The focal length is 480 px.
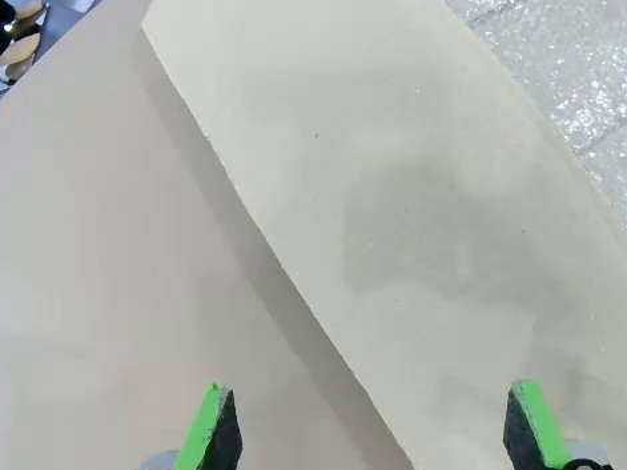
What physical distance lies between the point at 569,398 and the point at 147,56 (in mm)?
302

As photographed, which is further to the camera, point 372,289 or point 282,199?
point 282,199

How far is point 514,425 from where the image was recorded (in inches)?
4.57

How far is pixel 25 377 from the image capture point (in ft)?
0.91

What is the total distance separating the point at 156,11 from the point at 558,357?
267 millimetres

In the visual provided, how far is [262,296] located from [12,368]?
7.77 inches

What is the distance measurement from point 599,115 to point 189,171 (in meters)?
0.23

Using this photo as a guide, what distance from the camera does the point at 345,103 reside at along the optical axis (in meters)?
0.18

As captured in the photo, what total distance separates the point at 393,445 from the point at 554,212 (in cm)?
14.6

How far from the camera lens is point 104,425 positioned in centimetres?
25.9

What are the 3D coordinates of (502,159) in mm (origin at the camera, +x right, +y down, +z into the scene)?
(59, -24, 142)

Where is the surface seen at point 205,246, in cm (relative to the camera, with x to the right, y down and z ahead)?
(-5.9, 0.6, 26.0)

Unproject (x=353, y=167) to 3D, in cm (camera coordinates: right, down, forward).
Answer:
(1.5, -2.6, 18.1)

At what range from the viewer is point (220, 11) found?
0.703 feet

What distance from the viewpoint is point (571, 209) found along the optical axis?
5.13 inches

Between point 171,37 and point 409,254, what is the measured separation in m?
0.18

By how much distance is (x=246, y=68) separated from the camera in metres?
0.21

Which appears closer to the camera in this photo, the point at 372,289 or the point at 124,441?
the point at 372,289

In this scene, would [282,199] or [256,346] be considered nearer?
[282,199]

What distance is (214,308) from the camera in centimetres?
25.3

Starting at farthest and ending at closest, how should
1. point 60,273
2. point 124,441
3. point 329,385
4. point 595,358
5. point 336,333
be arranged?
point 60,273
point 124,441
point 329,385
point 336,333
point 595,358

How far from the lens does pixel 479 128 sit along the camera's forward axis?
0.14 m

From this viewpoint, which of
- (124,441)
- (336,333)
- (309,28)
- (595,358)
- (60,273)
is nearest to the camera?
(595,358)
